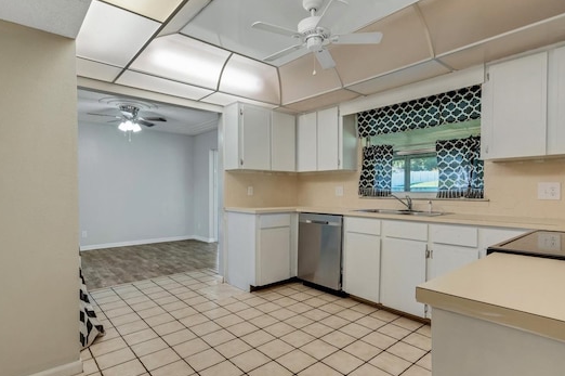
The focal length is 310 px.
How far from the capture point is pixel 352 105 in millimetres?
3767

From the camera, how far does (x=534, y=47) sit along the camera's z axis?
2290 mm

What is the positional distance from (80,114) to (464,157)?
20.1 ft

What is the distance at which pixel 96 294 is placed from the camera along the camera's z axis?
373 cm

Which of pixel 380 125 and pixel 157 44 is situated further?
pixel 380 125

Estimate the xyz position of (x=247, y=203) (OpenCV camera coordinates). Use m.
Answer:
(-0.47, 0.20, 4.30)

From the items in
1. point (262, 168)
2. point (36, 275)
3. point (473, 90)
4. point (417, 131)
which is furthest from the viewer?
point (262, 168)

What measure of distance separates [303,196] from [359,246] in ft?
5.52

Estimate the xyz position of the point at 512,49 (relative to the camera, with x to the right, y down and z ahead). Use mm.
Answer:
(1830, -1101, 2354)

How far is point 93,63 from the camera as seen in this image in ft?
9.37

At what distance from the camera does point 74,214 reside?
218 centimetres

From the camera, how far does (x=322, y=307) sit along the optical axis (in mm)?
3213

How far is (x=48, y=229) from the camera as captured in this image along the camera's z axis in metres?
2.10

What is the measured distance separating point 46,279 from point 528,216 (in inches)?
144

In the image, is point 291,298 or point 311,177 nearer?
point 291,298

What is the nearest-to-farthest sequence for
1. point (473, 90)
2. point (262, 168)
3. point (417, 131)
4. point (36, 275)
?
point (36, 275)
point (473, 90)
point (417, 131)
point (262, 168)

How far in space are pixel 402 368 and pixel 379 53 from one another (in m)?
2.66

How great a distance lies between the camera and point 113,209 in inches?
253

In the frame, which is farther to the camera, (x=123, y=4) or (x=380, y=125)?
(x=380, y=125)

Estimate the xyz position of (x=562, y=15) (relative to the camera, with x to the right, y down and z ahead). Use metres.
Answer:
(1.82, -1.12, 1.90)

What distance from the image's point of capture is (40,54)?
2.04m

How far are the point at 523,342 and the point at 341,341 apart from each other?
1.96m

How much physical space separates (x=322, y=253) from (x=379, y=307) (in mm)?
840
